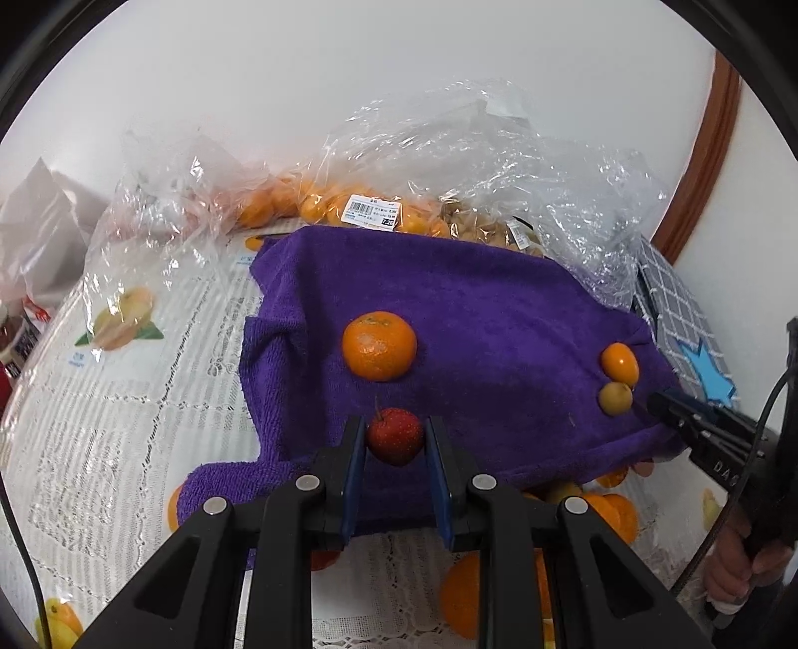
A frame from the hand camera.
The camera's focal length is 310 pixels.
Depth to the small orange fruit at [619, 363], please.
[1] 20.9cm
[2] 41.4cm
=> 1
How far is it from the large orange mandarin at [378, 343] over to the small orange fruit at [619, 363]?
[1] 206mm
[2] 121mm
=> 1
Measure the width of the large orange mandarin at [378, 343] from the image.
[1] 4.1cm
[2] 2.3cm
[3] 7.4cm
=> 1
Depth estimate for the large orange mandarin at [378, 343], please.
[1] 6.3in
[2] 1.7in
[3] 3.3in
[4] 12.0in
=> 1
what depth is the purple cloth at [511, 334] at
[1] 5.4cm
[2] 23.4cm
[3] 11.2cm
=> 2
